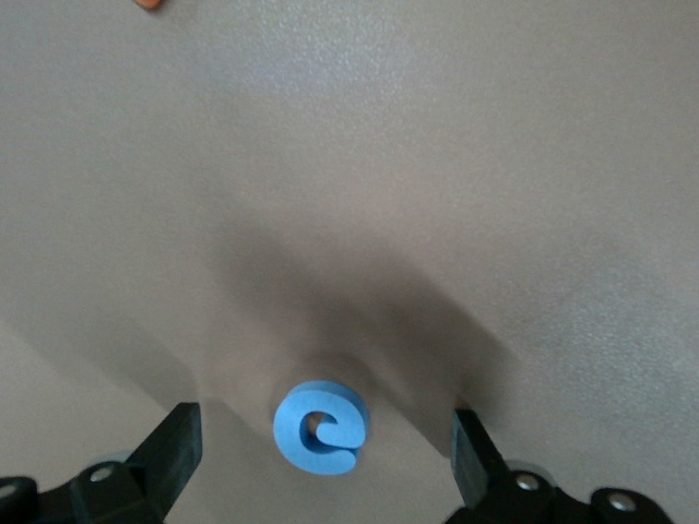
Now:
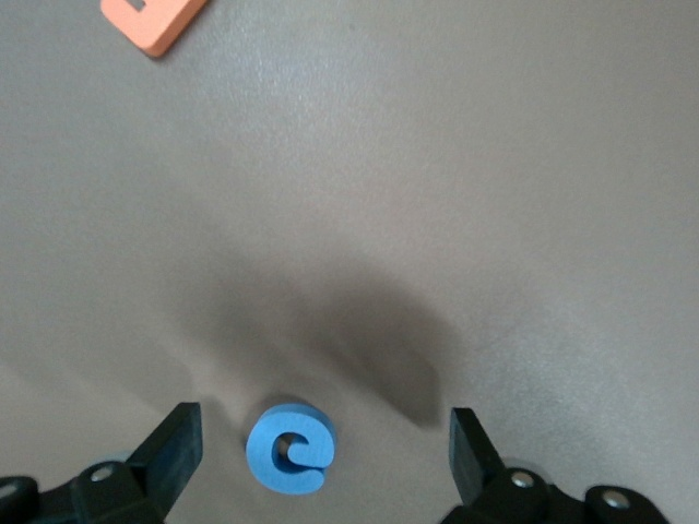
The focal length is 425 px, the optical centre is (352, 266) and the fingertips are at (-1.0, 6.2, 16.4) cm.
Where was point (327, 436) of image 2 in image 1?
[357, 416]
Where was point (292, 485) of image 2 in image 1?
[322, 465]
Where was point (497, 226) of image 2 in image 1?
[548, 175]
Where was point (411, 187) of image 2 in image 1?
[442, 134]
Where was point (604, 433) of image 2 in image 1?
[685, 418]
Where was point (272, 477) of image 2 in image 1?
[301, 457]
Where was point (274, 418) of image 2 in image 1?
[300, 397]
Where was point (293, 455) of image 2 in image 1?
[322, 435]
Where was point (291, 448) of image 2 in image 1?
[319, 427]
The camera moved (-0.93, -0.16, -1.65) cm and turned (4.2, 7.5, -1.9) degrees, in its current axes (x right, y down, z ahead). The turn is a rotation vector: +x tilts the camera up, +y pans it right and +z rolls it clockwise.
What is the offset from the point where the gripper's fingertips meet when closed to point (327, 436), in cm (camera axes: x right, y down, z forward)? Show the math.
Same point in image 1: (357, 416)
Lens distortion: small
With the camera's turn undone = (357, 416) rotated by (-4.2, -7.5, 1.9) degrees = (295, 453)
Shift in x = 295 - 327 = -32 px
Pixels from centre = 295 - 352 = -57 px
Depth = (focal length · move right - pixels from centre · move ahead) / shift = (425 · (-0.93) - (-57) · (-1.65)) / (-32) = (-395.25 - 94.05) / (-32) = -489.3 / (-32) = 15.3 cm
Right of the camera = (x - centre x) · depth / focal length = (327 - 352) · 15.3 / 425 = -0.9 cm
Down from the camera = (y - centre y) · depth / focal length = (436 - 266) · 15.3 / 425 = 6.1 cm
From the fingertips = (right, down, depth) - fingertips = (-0.9, 6.1, 15.3) - (-1.0, 6.2, 16.4) = (0.1, -0.1, -1.1) cm
Is that point where the fingertips would close? yes
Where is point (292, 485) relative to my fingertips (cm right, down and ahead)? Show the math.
Same point in image 1: (322, 465)
Lens distortion: small
With the camera's turn undone = (322, 465) rotated by (-4.2, -7.5, 1.9) degrees = (255, 507)
Shift in x = 255 - 292 = -37 px
Pixels from centre = 255 - 352 = -97 px
Depth = (focal length · move right - pixels from centre · move ahead) / shift = (425 · (-0.93) - (-97) · (-1.65)) / (-37) = (-395.25 - 160.05) / (-37) = -555.3 / (-37) = 15.0 cm
Right of the camera = (x - centre x) · depth / focal length = (292 - 352) · 15.0 / 425 = -2.1 cm
Down from the camera = (y - centre y) · depth / focal length = (485 - 266) · 15.0 / 425 = 7.7 cm
From the fingertips = (right, down, depth) - fingertips = (-2.1, 7.7, 15.0) - (-1.0, 6.2, 16.4) = (-1.1, 1.5, -1.4) cm
Is that point where the fingertips would close? maybe
